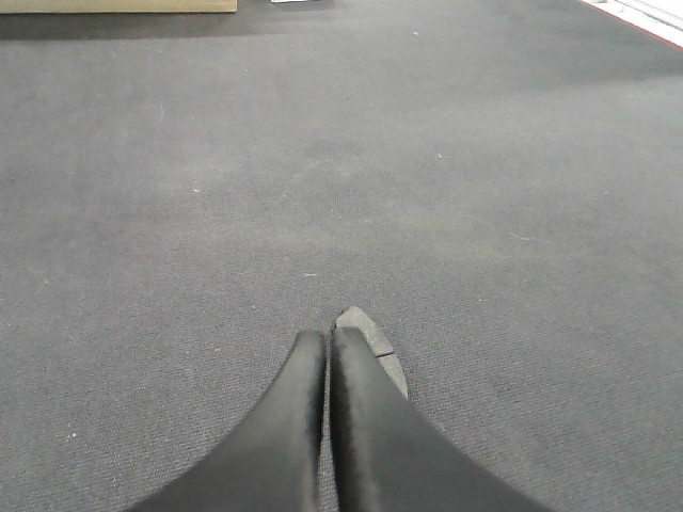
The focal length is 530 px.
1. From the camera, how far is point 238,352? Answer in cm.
approx. 38.4 cm
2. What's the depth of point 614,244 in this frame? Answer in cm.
approx. 50.6 cm
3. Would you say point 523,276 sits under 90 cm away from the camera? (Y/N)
Y
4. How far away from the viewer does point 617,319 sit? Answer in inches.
approx. 17.0 in
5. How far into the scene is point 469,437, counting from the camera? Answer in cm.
approx. 34.3 cm
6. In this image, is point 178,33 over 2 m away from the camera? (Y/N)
N
